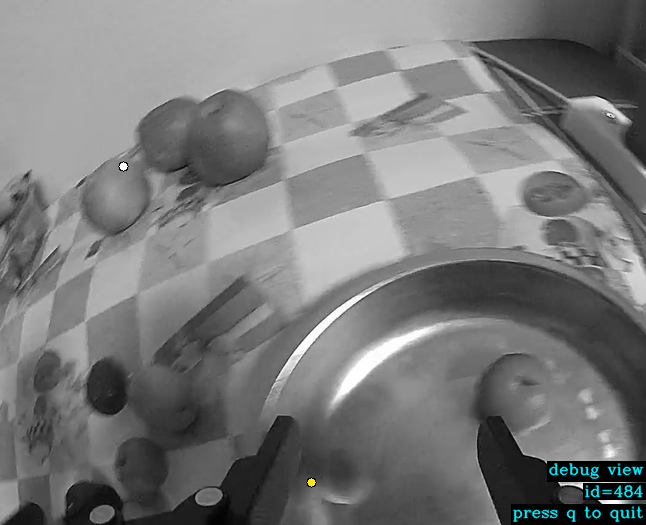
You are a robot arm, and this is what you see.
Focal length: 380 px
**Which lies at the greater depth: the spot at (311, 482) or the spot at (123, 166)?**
The spot at (123, 166).

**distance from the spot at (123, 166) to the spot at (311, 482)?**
31.0 cm

